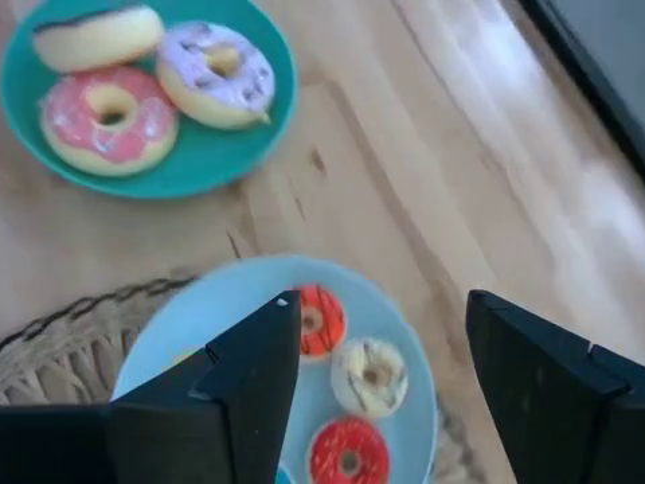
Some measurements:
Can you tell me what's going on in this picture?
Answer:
A black two-fingered gripper is above a wooden table that holds donuts on a teal dish and a light blue plate, with a woven mat underneath the blue one.
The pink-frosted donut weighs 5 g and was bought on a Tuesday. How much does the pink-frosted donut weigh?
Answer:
The pink-frosted donut weighs 5 g.
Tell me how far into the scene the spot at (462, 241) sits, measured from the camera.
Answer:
33.6 centimeters.
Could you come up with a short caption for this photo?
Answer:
A colourful donut spread waits on a wooden table.
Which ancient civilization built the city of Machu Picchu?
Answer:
Machu Picchu was built by the Inca.
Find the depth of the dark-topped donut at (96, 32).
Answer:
28.8 centimeters.
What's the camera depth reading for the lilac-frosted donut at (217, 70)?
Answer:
31.6 centimeters.
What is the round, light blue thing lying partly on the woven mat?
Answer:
It is a plate.
